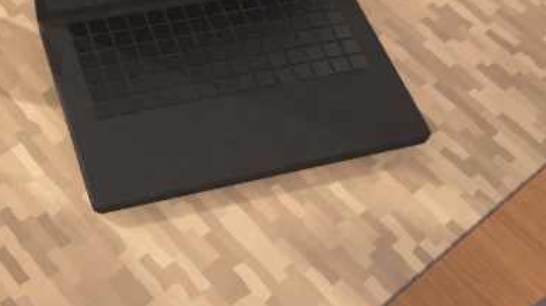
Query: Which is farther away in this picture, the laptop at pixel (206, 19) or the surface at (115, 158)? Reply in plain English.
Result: The laptop at pixel (206, 19) is the more distant one.
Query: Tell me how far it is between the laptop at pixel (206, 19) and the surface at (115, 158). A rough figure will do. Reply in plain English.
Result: About 184 millimetres, straight-line.
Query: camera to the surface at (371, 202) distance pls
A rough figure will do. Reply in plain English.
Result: Depth: 662 millimetres.
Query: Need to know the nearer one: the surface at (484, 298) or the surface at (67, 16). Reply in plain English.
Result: The surface at (67, 16) sits closer.
